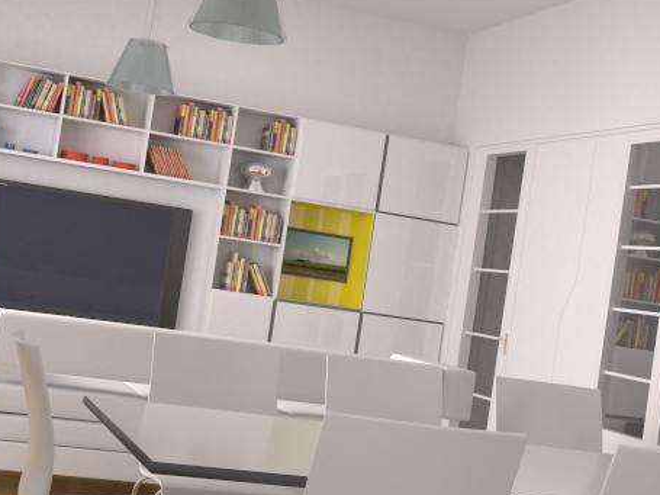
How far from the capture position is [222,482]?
433 centimetres

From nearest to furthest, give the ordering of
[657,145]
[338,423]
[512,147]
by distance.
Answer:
[338,423], [657,145], [512,147]

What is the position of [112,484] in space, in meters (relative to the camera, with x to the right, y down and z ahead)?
(-1.13, 1.23, 6.67)

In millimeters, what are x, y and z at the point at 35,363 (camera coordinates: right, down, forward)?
(-755, 297, 3300)

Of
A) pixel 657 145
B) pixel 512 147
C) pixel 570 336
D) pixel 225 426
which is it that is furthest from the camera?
pixel 512 147

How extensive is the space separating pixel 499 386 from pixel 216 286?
562cm

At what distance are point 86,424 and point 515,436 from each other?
3.62 metres

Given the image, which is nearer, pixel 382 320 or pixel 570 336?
pixel 570 336

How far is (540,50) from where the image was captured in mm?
9803

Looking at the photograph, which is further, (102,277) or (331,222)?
(331,222)

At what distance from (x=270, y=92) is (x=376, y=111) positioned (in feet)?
3.09

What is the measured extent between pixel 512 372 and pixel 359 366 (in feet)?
15.6

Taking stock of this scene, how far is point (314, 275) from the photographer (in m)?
10.7

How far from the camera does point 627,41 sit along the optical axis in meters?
8.59

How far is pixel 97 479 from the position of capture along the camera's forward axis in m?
6.74

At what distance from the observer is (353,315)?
10.5 metres

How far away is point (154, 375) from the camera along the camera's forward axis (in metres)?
4.58

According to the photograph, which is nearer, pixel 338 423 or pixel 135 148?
pixel 338 423

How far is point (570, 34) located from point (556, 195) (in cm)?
120

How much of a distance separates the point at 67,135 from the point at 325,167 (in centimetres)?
205

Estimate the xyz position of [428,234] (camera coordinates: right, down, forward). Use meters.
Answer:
(0.82, -0.11, 10.67)

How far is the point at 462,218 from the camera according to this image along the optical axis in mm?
10722

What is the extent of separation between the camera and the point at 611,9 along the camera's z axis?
29.0 ft
